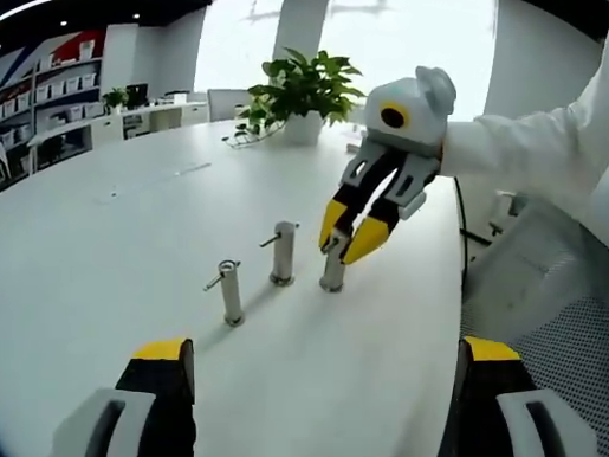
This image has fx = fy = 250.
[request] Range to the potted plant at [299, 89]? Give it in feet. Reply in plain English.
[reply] The potted plant at [299, 89] sits 2.5 ft from the camera.
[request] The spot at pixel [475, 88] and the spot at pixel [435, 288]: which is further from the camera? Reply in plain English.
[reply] In this photo, of the spot at pixel [475, 88] and the spot at pixel [435, 288], the more distant one is the spot at pixel [475, 88].
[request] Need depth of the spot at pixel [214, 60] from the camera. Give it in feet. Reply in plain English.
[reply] The spot at pixel [214, 60] is at a depth of 10.1 ft.
